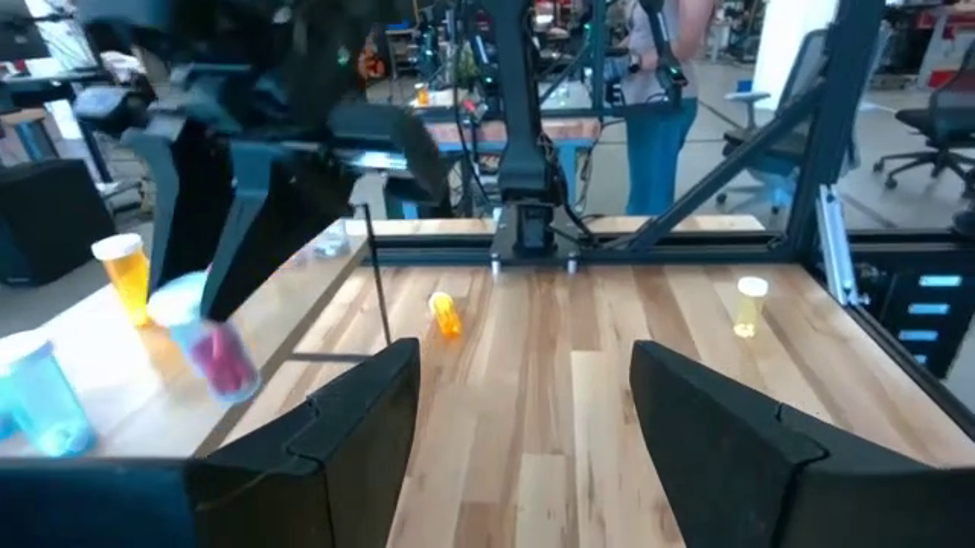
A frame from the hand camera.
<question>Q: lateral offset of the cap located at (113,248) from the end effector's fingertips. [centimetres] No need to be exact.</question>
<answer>Estimate: 26 cm to the left.</answer>
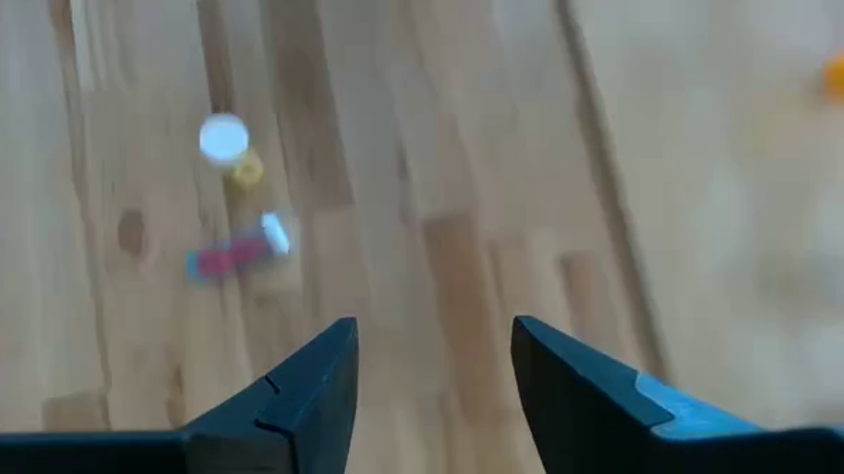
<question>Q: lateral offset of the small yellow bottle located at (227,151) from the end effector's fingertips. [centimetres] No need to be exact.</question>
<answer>Estimate: 11 cm to the left.</answer>
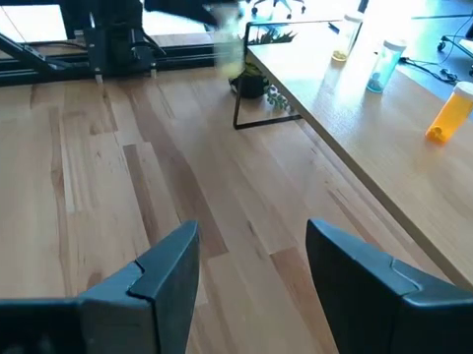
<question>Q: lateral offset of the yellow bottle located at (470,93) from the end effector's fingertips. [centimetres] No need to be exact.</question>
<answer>Estimate: 22 cm to the right.</answer>
